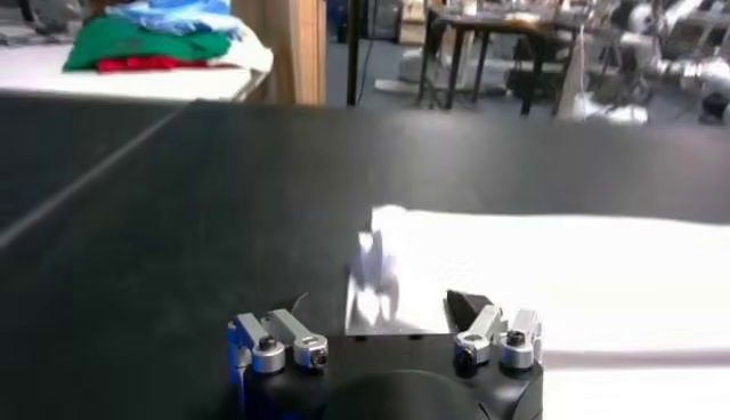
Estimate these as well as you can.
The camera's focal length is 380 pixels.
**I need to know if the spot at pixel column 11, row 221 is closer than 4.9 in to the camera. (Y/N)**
N

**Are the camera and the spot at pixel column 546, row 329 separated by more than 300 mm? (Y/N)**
N

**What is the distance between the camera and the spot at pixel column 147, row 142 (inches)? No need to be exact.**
17 in

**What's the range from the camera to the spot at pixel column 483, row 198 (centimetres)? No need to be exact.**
36 cm

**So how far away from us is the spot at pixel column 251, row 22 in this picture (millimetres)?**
1256 mm

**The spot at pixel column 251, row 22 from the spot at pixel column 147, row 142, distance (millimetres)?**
1013 mm

